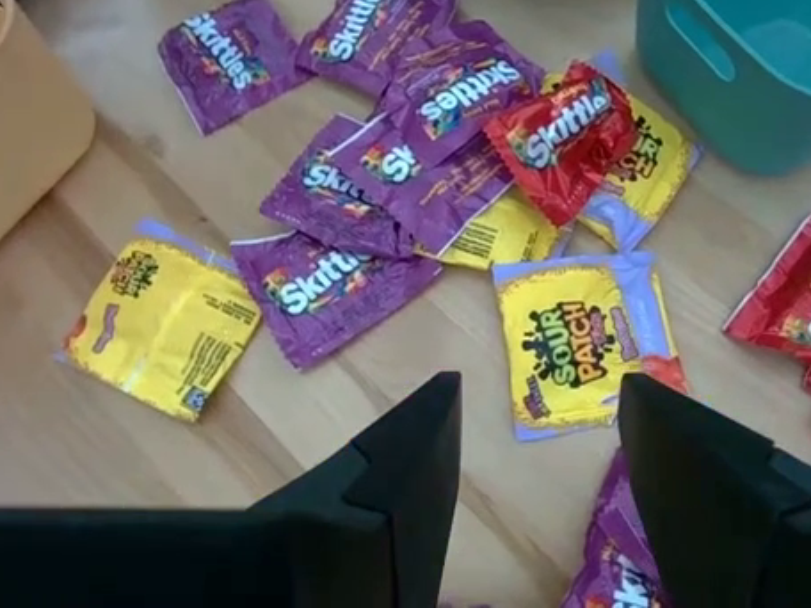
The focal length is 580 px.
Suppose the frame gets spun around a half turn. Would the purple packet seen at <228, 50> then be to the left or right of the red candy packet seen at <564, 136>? right
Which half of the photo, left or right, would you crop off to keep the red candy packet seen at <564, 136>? left
